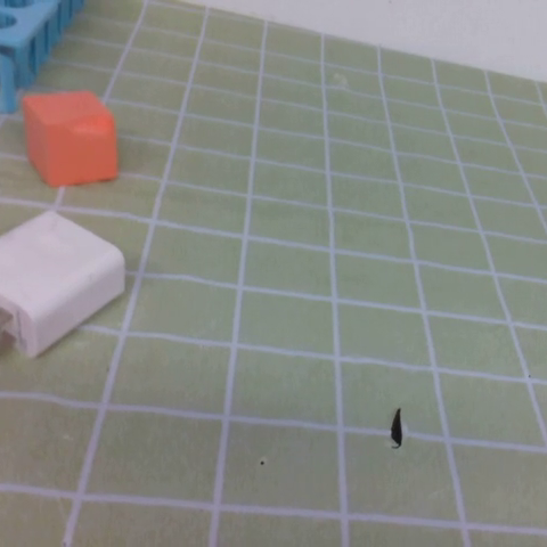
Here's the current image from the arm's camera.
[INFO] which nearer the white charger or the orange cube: white charger
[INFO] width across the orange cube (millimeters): 50
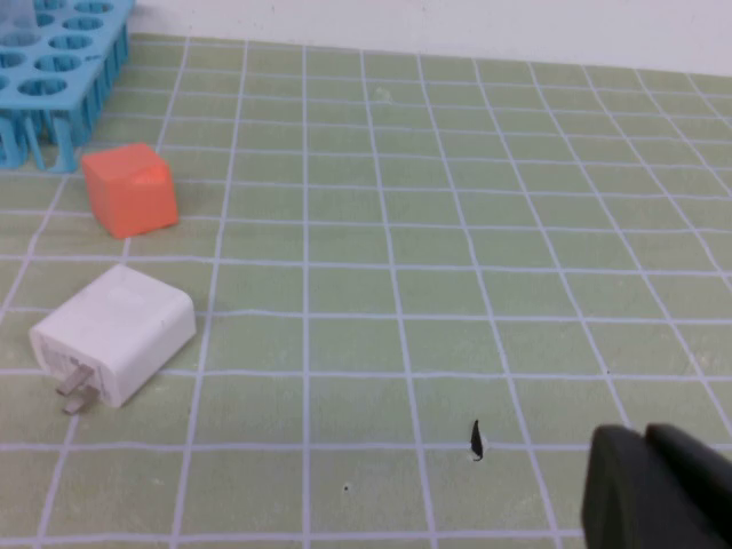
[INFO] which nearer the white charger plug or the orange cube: white charger plug
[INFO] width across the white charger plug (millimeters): 64
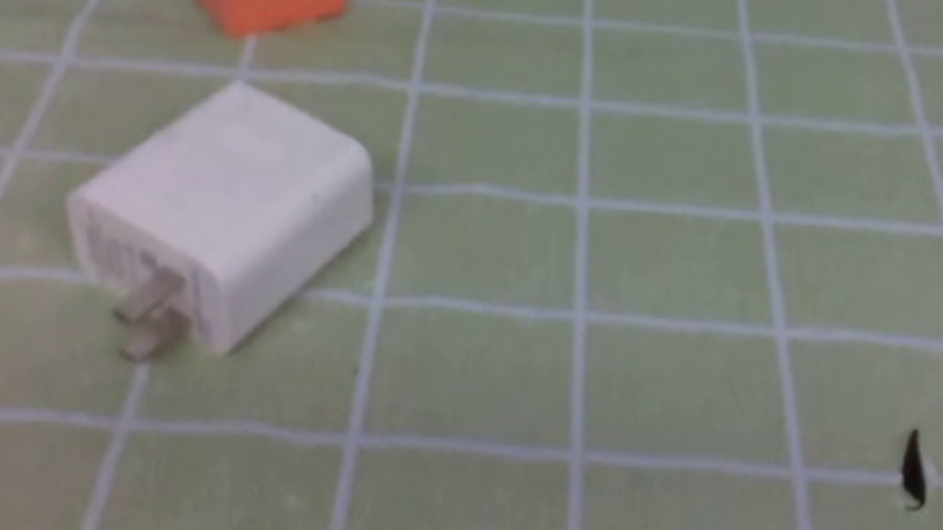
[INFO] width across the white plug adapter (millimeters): 64
